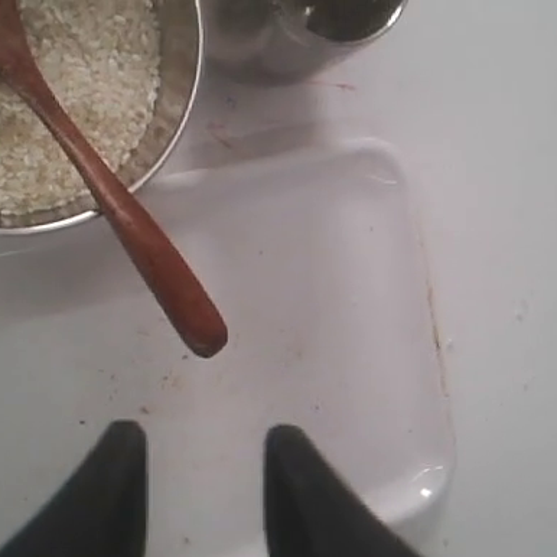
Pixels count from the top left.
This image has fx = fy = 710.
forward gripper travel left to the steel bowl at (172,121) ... 16.4 centimetres
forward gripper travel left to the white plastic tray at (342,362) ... 23.5 centimetres
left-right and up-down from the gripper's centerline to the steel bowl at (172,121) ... left by 1.1 centimetres, then up by 4.7 centimetres
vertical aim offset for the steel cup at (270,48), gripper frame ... up by 7.1 centimetres
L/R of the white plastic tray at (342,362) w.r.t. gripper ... right
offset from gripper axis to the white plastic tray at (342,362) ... right by 7.2 centimetres, then down by 8.1 centimetres
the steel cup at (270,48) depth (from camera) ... 28.5 centimetres
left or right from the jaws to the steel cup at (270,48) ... right
